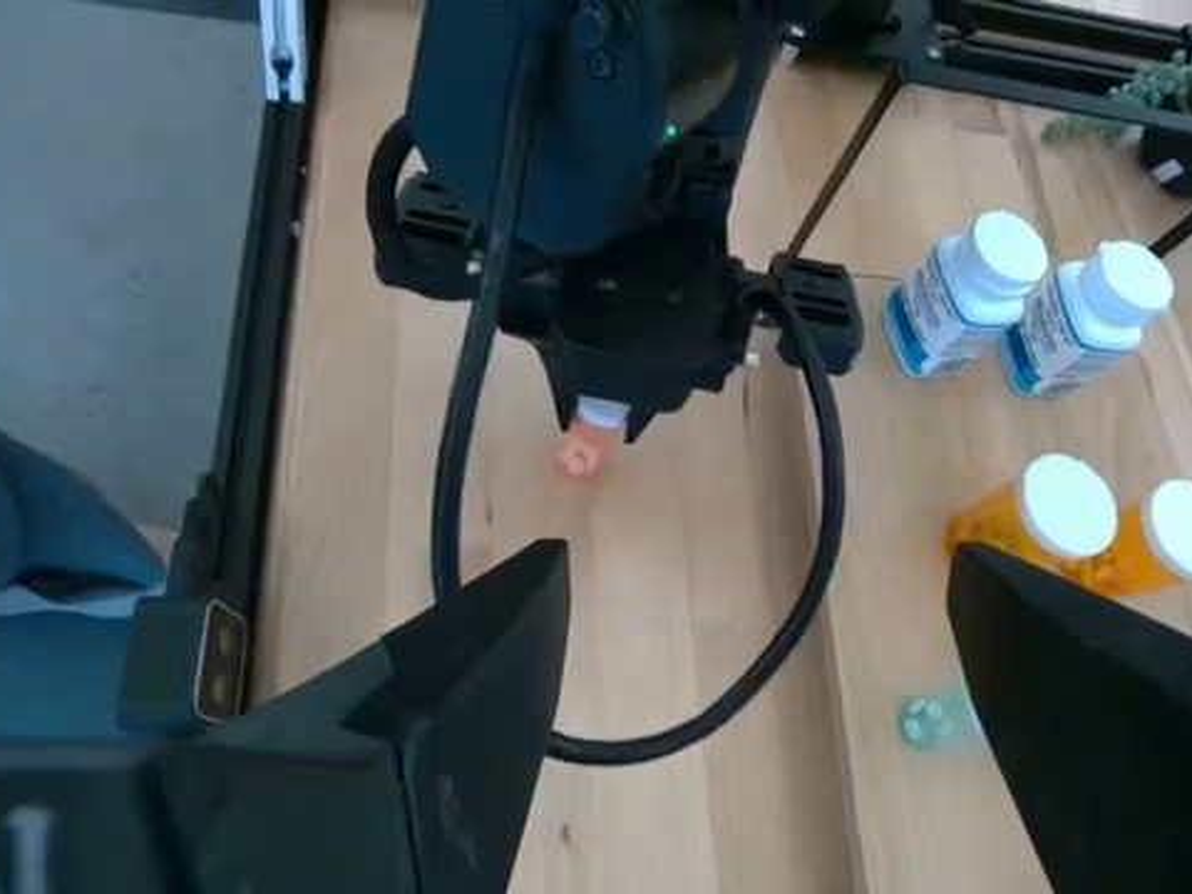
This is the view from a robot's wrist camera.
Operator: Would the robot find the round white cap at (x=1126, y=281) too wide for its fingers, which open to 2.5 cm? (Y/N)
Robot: Y
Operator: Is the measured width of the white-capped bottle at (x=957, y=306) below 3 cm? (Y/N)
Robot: N
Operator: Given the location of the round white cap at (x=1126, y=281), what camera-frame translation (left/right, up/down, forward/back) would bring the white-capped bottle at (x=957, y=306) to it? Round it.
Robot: right 8 cm, up 1 cm, back 0 cm
